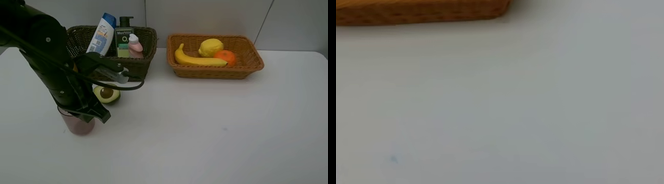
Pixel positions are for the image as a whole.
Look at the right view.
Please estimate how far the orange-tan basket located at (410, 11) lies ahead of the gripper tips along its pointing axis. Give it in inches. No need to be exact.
17
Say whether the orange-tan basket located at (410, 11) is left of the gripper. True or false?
True
